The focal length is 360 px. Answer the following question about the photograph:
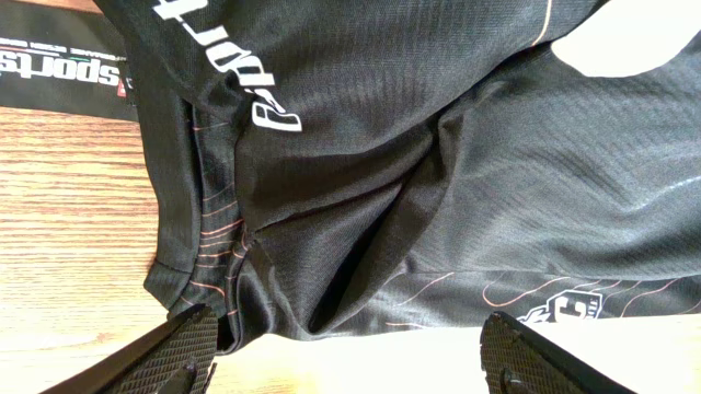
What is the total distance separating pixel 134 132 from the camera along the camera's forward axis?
11.1cm

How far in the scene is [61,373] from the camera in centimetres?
20.6

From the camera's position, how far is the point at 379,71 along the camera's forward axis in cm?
8.3

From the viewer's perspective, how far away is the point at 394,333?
0.655 feet

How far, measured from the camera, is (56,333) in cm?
17.9

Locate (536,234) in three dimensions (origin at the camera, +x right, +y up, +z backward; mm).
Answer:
(70, -14, -134)

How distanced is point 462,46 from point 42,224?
157mm

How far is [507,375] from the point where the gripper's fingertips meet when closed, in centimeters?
4.0

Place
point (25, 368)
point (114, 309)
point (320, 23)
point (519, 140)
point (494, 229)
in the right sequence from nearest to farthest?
point (320, 23) < point (519, 140) < point (494, 229) < point (114, 309) < point (25, 368)

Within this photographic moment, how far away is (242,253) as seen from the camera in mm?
141

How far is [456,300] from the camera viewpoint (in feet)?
0.584

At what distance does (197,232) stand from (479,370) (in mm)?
208

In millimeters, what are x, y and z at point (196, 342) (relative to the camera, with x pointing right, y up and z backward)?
(-37, -34, -84)

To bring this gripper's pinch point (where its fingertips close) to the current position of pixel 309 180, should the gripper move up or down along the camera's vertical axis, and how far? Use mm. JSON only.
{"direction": "up", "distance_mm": 39}

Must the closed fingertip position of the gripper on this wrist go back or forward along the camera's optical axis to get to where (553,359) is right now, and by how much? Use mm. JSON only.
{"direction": "back", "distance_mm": 30}

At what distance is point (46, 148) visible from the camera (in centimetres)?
11.2

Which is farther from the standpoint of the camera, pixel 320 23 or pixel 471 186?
pixel 471 186

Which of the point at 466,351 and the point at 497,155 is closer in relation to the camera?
the point at 497,155

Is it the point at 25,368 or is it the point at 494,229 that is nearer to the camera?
the point at 494,229

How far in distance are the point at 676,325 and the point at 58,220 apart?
0.327m

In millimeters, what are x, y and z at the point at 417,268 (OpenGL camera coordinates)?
(27, -29, -148)

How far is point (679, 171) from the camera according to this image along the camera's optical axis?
11.7 cm

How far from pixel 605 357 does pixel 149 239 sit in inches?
11.27

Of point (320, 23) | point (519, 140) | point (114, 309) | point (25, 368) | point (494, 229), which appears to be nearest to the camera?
point (320, 23)

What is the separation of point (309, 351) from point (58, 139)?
161 mm

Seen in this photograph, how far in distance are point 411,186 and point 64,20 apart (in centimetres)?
10.2

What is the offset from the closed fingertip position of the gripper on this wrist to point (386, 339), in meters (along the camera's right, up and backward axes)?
(0.021, -0.048, -0.109)
